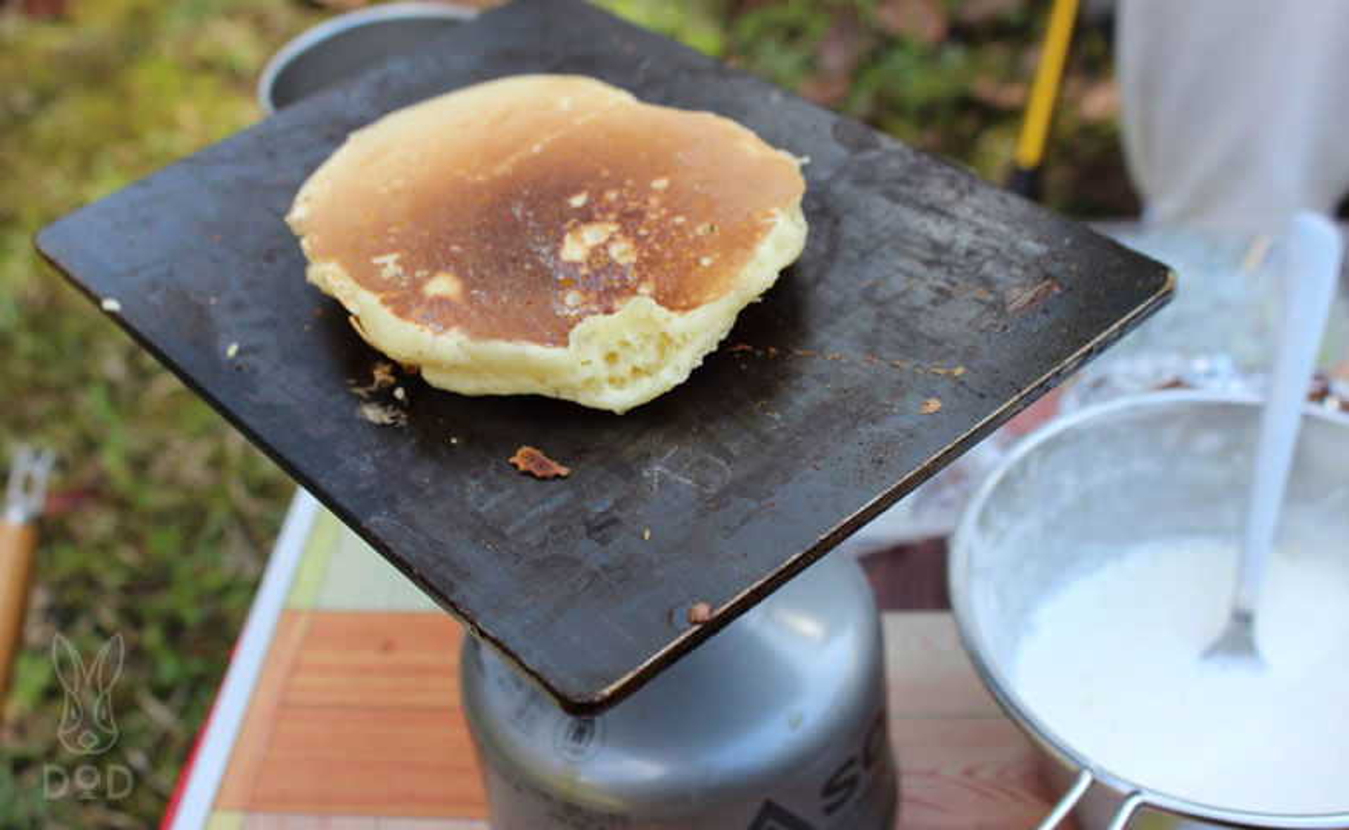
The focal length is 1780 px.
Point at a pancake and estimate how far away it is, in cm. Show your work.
Location: (547, 236)
Opposite edges: (303, 236), (801, 236)
Apparent span = 801 - 303 = 498 px
Real span ≈ 12.3 cm
Distance = focal length · real span / apparent span = 1780 · 12.3 / 498 = 44.0 cm
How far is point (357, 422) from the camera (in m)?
0.423
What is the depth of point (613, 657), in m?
0.379
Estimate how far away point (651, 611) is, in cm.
38.5
